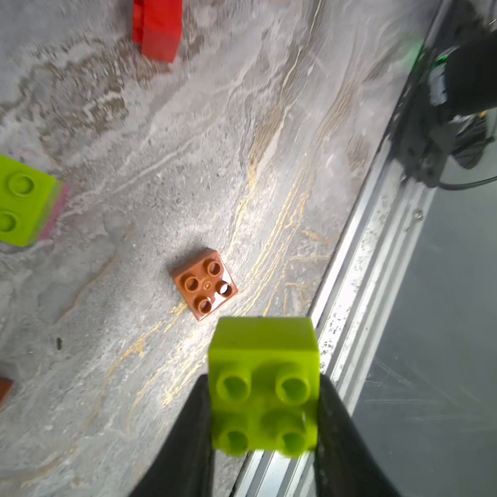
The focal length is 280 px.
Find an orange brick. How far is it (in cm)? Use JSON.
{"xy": [204, 284], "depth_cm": 18.0}
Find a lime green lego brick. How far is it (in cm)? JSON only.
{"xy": [263, 356], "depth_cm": 7.4}
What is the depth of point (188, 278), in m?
0.172
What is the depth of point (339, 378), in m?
0.260
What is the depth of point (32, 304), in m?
0.154
